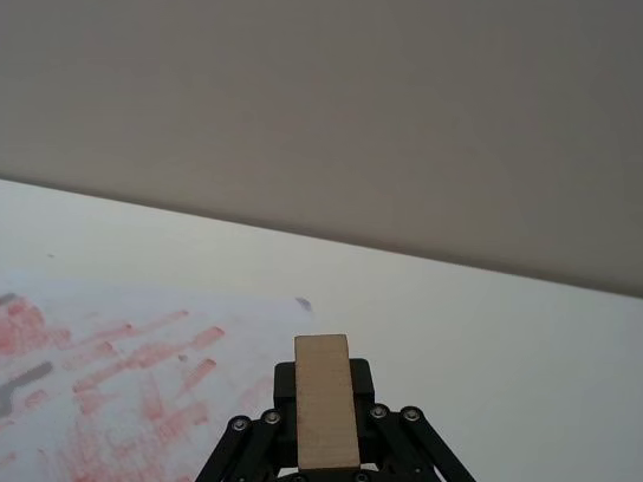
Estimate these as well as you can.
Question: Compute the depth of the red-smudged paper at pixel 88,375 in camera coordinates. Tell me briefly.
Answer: It's roughly 283 mm from the lens.

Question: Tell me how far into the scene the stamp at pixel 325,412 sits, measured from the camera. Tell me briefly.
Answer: Its depth is about 144 mm.

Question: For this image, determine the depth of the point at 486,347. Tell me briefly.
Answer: Its depth is about 296 mm.

